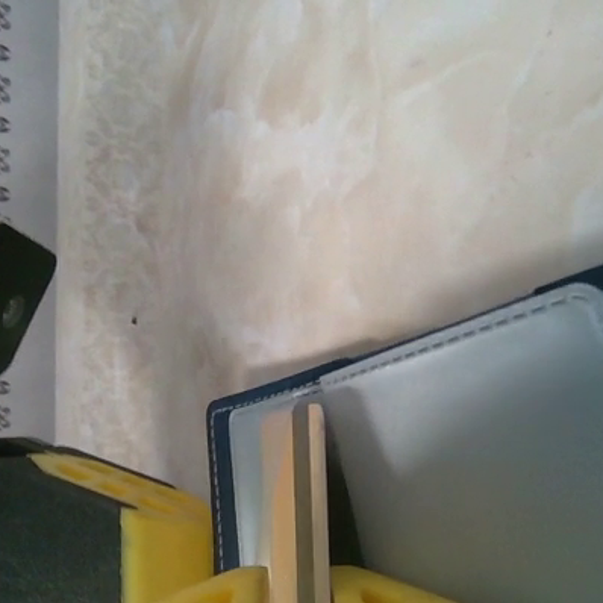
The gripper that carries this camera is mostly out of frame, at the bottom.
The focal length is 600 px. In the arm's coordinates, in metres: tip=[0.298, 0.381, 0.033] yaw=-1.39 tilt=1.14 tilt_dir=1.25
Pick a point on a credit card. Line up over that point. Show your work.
Credit card: pixel (309, 485)
Going straight down, the gripper lands at: (414, 572)
Error right in the image ≈ 0.000 m
Error up in the image ≈ 0.017 m
Image right, in the arm's axes = (cos(yaw), sin(yaw)) = (cos(-1.39), sin(-1.39)) = (0.180, -0.984)
Image up, in the arm's axes = (-sin(yaw), cos(yaw)) = (0.984, 0.180)
Move = error right * image right + error up * image up = 0.000 * (0.180, -0.984) + 0.017 * (0.984, 0.180) = (0.017, 0.003) m
Target = tip + move = (0.298, 0.381) + (0.017, 0.003) = (0.315, 0.384) m
Length of the move = sqrt(0.017^2 + 0.003^2) = 0.017 m
Lined up already (within 0.02 m)? 0.017 < 0.02, so yes
